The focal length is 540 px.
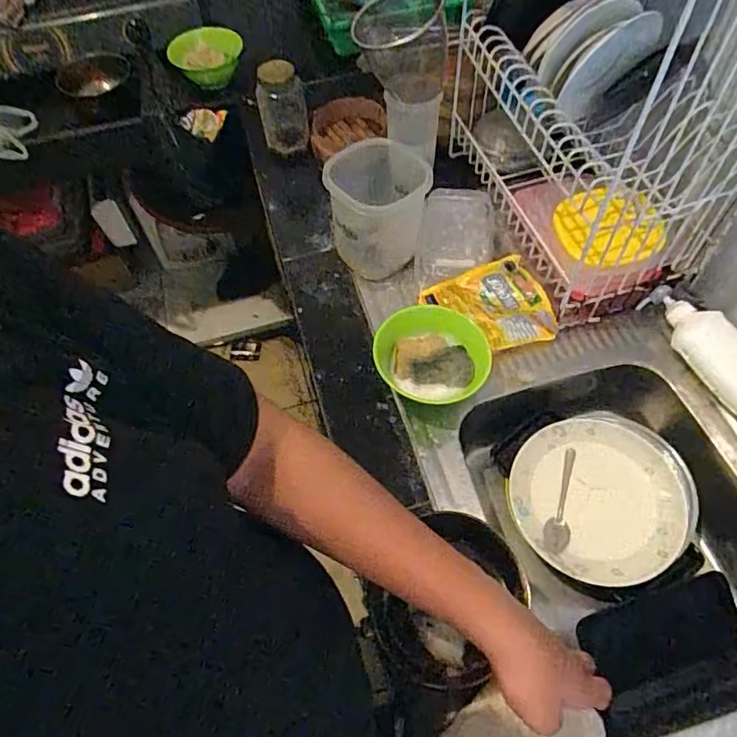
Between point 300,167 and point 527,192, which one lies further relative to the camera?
point 300,167

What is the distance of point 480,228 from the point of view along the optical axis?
2.722 feet

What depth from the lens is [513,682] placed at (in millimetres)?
422

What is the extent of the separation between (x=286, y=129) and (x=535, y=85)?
48.1 cm

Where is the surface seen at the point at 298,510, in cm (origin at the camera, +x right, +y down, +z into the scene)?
(-5.5, 11.1, 42.3)

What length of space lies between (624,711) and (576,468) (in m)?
0.30

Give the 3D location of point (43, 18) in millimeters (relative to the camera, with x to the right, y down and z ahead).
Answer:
(-683, -735, 1135)

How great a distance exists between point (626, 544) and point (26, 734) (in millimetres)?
657

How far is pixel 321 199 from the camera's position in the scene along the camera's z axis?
3.606ft

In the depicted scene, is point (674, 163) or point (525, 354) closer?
point (674, 163)

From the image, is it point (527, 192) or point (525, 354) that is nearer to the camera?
point (525, 354)

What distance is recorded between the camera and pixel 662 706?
66.1cm

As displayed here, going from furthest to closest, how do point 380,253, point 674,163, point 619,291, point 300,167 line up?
point 300,167
point 380,253
point 619,291
point 674,163

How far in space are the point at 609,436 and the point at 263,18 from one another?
4.271 ft

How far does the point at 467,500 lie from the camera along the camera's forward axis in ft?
2.26

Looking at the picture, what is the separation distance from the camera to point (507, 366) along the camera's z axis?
0.76m

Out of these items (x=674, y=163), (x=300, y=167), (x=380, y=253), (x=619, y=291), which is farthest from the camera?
(x=300, y=167)

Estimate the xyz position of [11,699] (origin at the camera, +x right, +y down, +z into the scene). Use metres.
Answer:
(-0.270, 0.250, 0.408)

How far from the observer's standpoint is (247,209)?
1203mm

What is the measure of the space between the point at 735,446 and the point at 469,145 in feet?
2.05

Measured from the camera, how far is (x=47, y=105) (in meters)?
1.15

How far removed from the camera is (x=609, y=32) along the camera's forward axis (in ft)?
2.08

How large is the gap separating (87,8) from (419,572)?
1.39 meters
